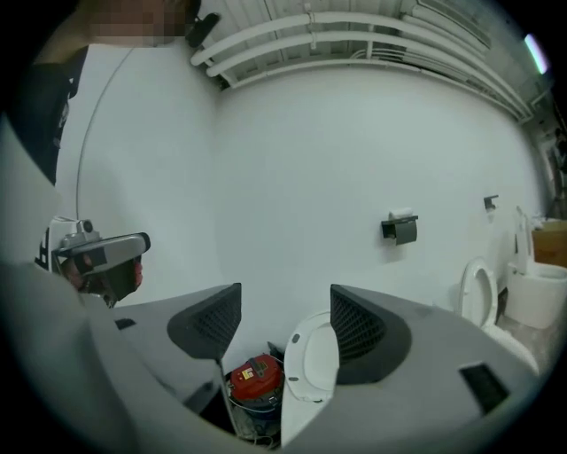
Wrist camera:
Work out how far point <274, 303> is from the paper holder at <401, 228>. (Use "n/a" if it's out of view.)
34.3 in
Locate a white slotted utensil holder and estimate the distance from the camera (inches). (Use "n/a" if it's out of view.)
n/a
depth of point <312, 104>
32.9 in
